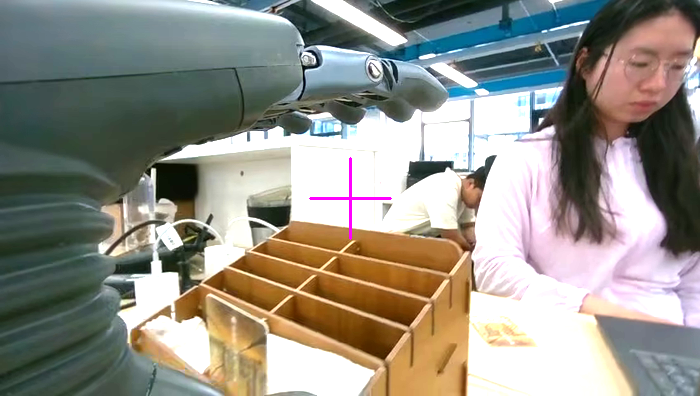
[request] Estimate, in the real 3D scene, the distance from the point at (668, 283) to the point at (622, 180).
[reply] 20.1 cm
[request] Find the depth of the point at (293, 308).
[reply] 25.9 cm
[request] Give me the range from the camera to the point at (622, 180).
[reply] 63.6 cm
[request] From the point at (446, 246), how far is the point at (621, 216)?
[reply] 54.1 cm
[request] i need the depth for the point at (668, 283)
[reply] 63.1 cm
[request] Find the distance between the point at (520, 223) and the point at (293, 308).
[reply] 56.9 cm
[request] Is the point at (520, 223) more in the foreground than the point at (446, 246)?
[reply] No
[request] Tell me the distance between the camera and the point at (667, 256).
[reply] 62.4 cm
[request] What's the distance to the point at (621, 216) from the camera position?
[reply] 62.1 cm
